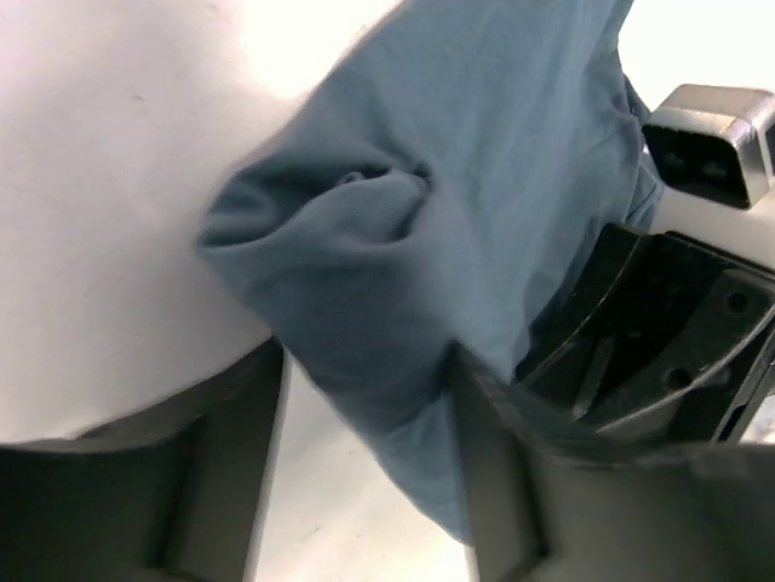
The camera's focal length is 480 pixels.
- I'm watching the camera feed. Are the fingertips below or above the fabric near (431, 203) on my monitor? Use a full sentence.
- The fingertips appear below the fabric near (431, 203) in the picture.
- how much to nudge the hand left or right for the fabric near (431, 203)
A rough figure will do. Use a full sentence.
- The lateral move that lines the hand up with the fabric near (431, 203) is 2 centimeters right.
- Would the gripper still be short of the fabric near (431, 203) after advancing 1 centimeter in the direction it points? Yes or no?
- Yes.
